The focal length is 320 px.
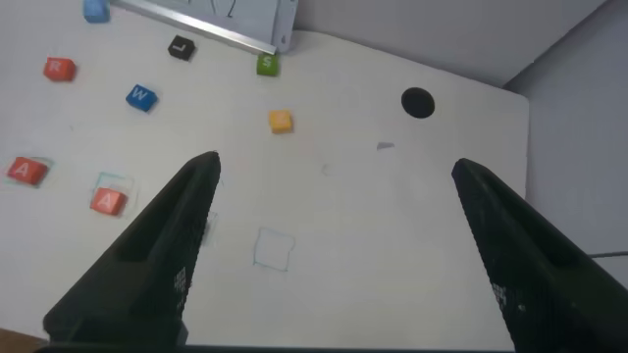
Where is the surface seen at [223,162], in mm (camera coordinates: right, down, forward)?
(-128, -26, 464)

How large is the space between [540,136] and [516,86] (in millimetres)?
140

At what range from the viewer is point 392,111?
0.525 m

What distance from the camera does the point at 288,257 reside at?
436 millimetres

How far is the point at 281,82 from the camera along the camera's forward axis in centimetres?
51.6

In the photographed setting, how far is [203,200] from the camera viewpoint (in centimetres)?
10.5

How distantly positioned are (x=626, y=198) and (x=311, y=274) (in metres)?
0.388

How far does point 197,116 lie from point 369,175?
27.5cm

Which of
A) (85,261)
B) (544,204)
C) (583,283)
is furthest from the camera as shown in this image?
(544,204)

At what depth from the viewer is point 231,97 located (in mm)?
497

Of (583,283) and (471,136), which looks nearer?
(583,283)

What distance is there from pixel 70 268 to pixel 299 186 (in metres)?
0.313

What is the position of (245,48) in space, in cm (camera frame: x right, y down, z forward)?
(-10.7, -21.6, 52.0)

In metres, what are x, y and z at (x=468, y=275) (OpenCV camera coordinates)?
(0.227, 0.137, 0.458)

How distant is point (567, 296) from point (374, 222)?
0.397m

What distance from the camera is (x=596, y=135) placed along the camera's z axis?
0.422 m

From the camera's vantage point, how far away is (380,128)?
20.19 inches

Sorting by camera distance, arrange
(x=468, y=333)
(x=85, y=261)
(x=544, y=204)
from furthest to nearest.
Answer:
(x=544, y=204), (x=468, y=333), (x=85, y=261)

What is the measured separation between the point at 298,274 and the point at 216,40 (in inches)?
15.52

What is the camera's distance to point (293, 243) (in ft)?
1.450

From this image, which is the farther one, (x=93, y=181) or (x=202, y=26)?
(x=202, y=26)

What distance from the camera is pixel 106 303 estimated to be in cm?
6.5
